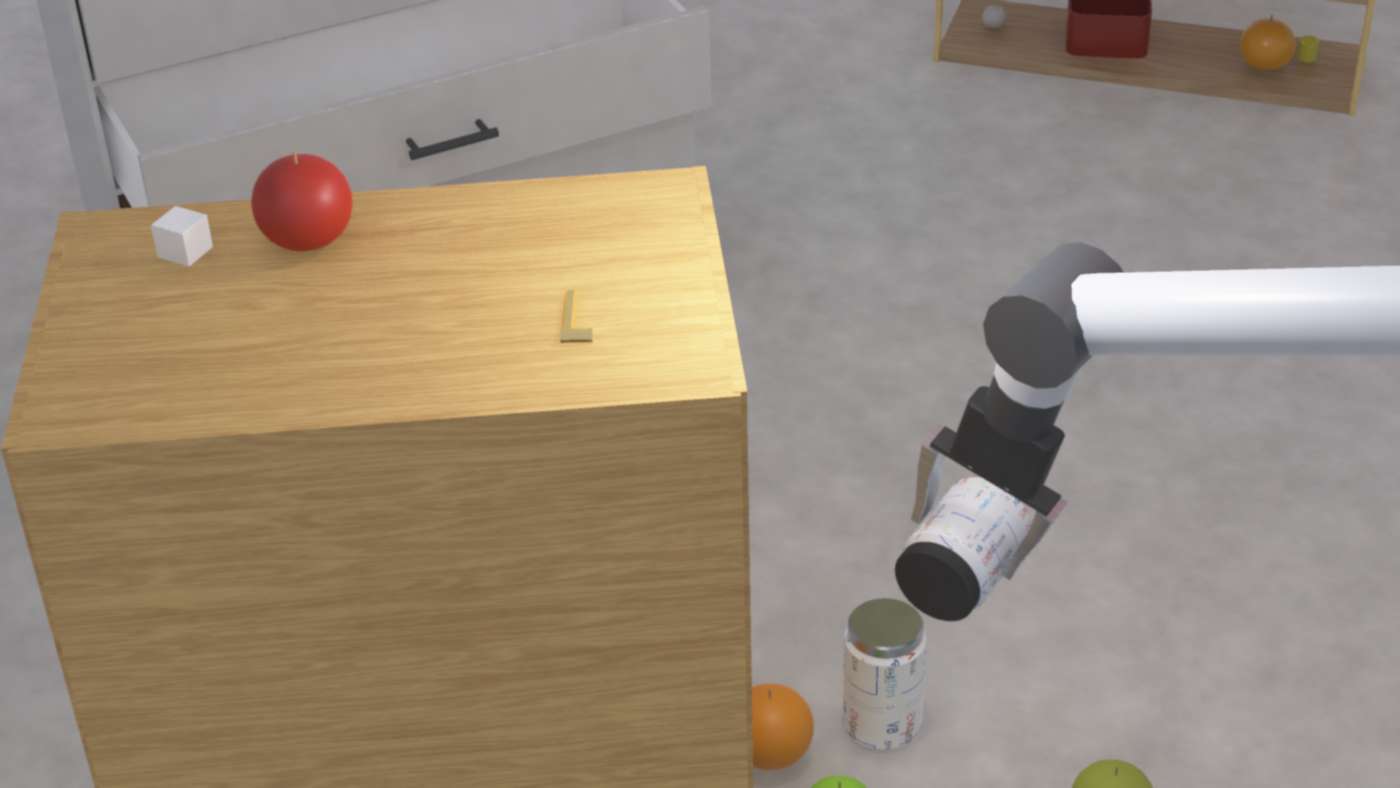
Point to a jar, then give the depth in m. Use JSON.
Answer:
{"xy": [961, 549], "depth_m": 1.792}

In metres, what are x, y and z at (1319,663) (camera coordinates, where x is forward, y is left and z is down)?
(2.234, -0.623, 0.271)

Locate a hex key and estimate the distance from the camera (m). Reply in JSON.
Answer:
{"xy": [570, 322], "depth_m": 1.572}

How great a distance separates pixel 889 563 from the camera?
2371 millimetres

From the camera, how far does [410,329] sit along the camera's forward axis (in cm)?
158.6

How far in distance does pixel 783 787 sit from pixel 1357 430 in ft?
2.798

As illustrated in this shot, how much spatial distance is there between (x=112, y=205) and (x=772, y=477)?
0.799 meters

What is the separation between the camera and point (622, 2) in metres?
2.711

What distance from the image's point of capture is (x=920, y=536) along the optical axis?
5.944ft

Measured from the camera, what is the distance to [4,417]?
2.616m

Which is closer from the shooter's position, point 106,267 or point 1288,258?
point 106,267

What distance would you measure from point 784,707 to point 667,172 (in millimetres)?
598

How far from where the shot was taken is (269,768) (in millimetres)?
1686

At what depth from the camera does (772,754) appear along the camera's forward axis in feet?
6.873

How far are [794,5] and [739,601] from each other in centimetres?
191.5

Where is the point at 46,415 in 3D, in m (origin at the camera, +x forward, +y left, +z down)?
(1.516, 0.446, 0.015)

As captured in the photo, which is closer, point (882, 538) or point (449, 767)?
point (449, 767)

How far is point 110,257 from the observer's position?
1.670 m
